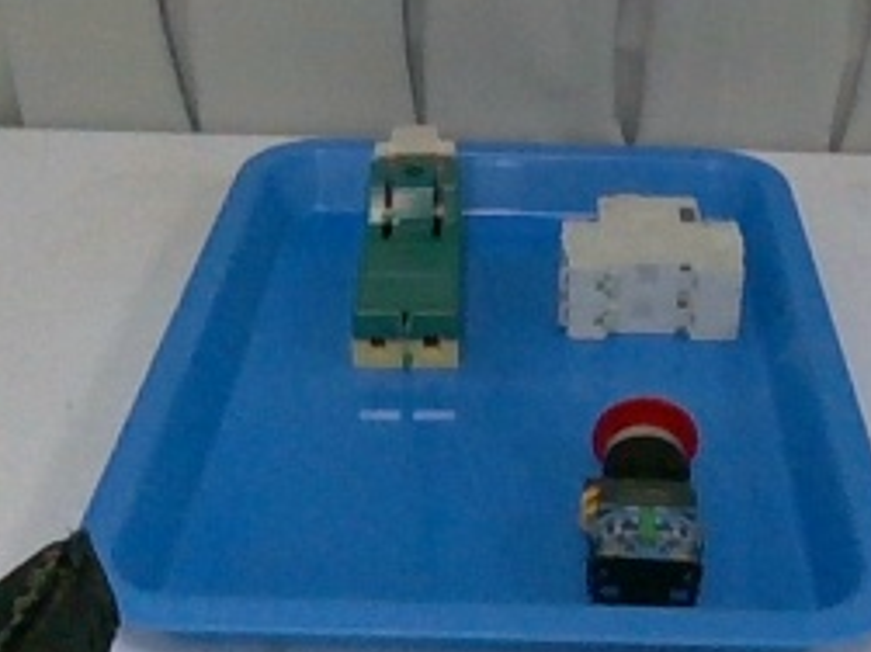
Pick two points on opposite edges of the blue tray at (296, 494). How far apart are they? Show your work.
Real size: about 26.0 cm
Edges: (143, 387), (854, 403)
Apparent size = sqrt((854 - 143)^2 + (403 - 387)^2) = 711 px
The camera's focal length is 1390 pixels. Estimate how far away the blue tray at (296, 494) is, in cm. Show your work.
Distance from the camera = focal length * real size / apparent size = 1390 * 26.0 / 711 = 50.8 cm
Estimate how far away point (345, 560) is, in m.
0.474
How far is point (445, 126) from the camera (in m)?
0.744
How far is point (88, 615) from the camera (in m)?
0.097
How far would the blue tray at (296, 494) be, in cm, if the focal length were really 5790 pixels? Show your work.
Distance from the camera = focal length * real size / apparent size = 5790 * 26.0 / 711 = 211.7 cm
